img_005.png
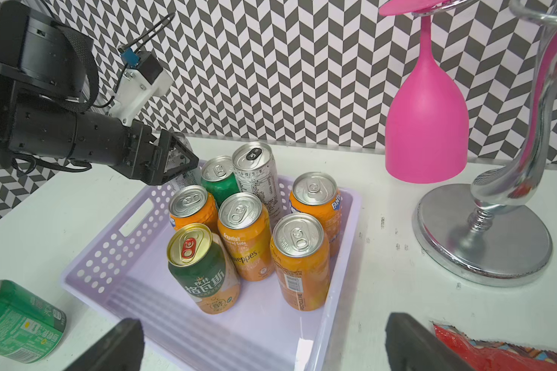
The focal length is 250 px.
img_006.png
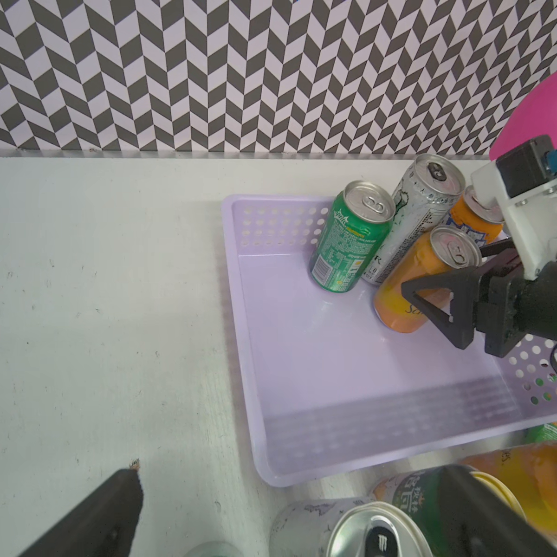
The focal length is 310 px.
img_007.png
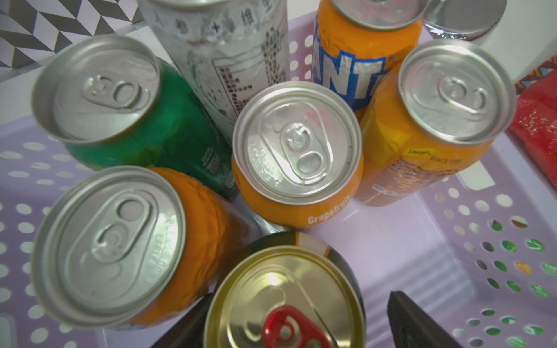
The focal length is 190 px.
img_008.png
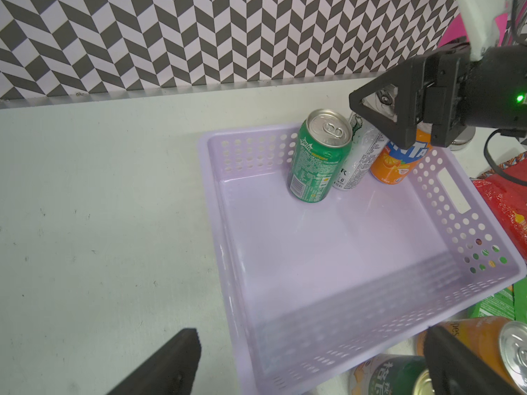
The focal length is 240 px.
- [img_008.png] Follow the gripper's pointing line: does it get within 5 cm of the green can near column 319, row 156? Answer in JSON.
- {"result": true}
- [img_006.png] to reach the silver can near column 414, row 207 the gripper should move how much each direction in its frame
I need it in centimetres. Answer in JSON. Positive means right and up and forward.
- {"right_cm": 13.9, "up_cm": 2.4, "forward_cm": 24.9}
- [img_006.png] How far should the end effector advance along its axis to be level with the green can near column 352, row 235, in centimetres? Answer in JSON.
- {"result_cm": 24.0}
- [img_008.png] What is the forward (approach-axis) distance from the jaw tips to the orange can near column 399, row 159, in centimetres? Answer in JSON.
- {"result_cm": 27.2}
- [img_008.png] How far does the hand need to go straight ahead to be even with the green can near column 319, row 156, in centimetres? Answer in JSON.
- {"result_cm": 19.6}
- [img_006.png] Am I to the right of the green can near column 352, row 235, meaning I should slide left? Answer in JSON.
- {"result": false}
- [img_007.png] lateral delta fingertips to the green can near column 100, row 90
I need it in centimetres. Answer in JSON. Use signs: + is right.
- {"right_cm": -8.6}
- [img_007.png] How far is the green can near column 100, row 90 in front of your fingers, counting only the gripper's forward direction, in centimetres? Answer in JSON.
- {"result_cm": 3.2}
